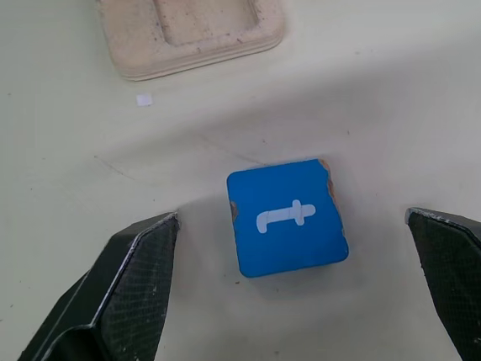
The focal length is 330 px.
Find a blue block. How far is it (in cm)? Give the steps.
Location: (288, 229)
Edge pixels: (277, 165), (295, 269)
Apparent size = √((295 - 277)² + (269 - 165)²) = 106 px
Physical size ≈ 3.1 cm
Depth = focal length × physical size / apparent size = 330 × 3.1 / 106 = 9.7 cm
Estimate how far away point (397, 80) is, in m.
0.118
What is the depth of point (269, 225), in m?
0.094
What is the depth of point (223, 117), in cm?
11.3
